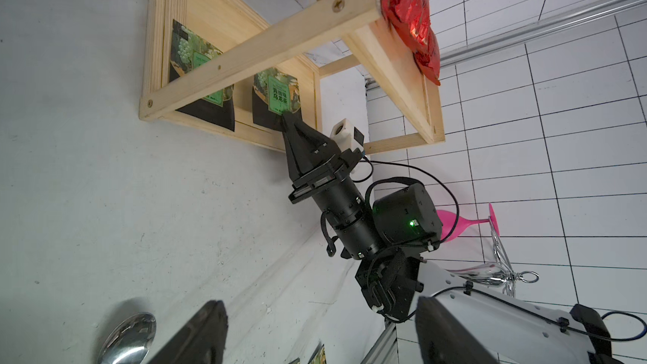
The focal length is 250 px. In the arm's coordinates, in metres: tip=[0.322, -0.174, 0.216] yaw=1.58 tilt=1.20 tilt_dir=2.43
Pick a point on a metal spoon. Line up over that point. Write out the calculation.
Metal spoon: pixel (124, 349)
Going straight down, the gripper lands at: (88, 281)
Offset right in the picture ≈ 0.027 m
Offset up in the picture ≈ -0.046 m
Picture right, in the arm's axes = (cos(yaw), sin(yaw)) = (cos(1.58), sin(1.58)) = (-0.009, 1.000)
Picture up, in the arm's axes = (-sin(yaw), cos(yaw)) = (-1.000, -0.009)
Move = offset right * picture right + offset up * picture up = 0.027 * (-0.009, 1.000) + (-0.046) * (-1.000, -0.009) = (0.046, 0.027) m
New position = tip + move = (0.322, -0.174) + (0.046, 0.027) = (0.368, -0.147) m
Length of the move = sqrt(0.046^2 + 0.027^2) = 0.053 m
Lined up to begin with (within 0.02 m)? 0.053 >= 0.02, so no
